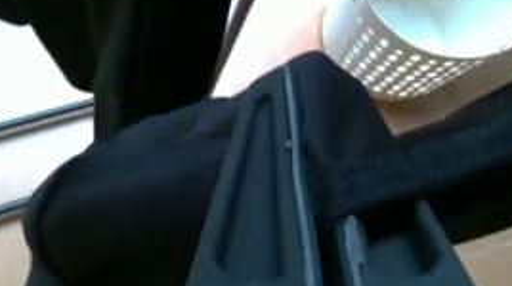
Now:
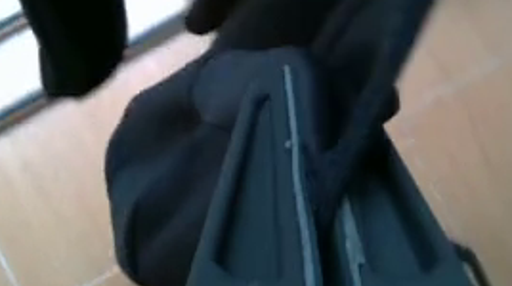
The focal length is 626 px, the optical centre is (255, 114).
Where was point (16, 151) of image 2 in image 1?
out of view
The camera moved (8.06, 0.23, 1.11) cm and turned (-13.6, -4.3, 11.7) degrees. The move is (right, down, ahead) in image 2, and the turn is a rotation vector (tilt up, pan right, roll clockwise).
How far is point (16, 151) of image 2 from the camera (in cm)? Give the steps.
In image 1: out of view, so can't triangulate
Estimated depth ≈ 120.6 cm
